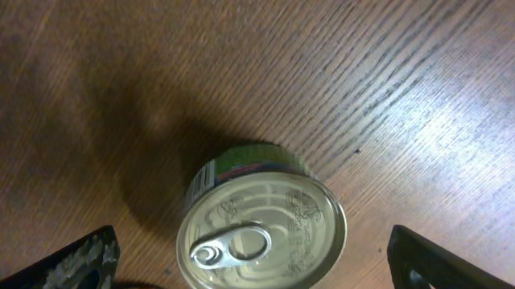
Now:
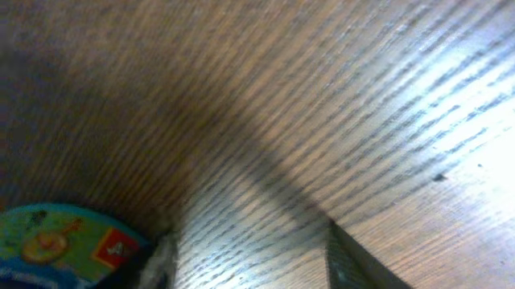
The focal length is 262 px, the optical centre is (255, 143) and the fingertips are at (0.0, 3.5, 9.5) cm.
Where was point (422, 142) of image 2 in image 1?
[343, 130]
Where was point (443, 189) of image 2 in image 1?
[361, 157]
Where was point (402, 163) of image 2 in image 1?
[335, 144]
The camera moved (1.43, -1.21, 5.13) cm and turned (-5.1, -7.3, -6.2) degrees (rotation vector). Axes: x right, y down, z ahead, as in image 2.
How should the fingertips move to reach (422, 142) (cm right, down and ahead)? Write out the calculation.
Match in image 1: (343, 130)
Lens distortion: small
With the camera's turn undone = (343, 130) rotated by (5.1, 7.3, 6.2) degrees = (385, 117)
Disparity in x = 385 − 422 = -37 px
Pixels from centre = 385 − 255 = 130 px
Depth = (focal length × move right − pixels from centre × move ahead) / disparity = (262 × 1.43 − 130 × 5.13) / (-37) = (374.66 − 666.9) / (-37) = -292.24 / (-37) = 7.9 cm
Right of the camera = (x − centre x) × depth / focal length = (422 − 255) × 7.9 / 262 = 5.0 cm
Down from the camera = (y − centre y) × depth / focal length = (142 − 143) × 7.9 / 262 = 0.0 cm
Offset = (right, down, depth) − fingertips = (5.0, 0.0, 7.9) − (0.0, 3.5, 9.5) = (5.0, -3.5, -1.6) cm
Between the fingers? no
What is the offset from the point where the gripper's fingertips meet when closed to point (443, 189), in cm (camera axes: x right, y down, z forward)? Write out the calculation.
Match in image 1: (361, 157)
Lens distortion: small
With the camera's turn undone = (361, 157) rotated by (5.1, 7.3, 6.2) degrees = (401, 148)
Disparity in x = 401 − 443 = -42 px
Pixels from centre = 401 − 255 = 146 px
Depth = (focal length × move right − pixels from centre × move ahead) / disparity = (262 × 1.43 − 146 × 5.13) / (-42) = (374.66 − 748.98) / (-42) = -374.32 / (-42) = 8.9 cm
Right of the camera = (x − centre x) × depth / focal length = (443 − 255) × 8.9 / 262 = 6.4 cm
Down from the camera = (y − centre y) × depth / focal length = (189 − 143) × 8.9 / 262 = 1.6 cm
Offset = (right, down, depth) − fingertips = (6.4, 1.6, 8.9) − (0.0, 3.5, 9.5) = (6.4, -1.9, -0.6) cm
Between the fingers? no
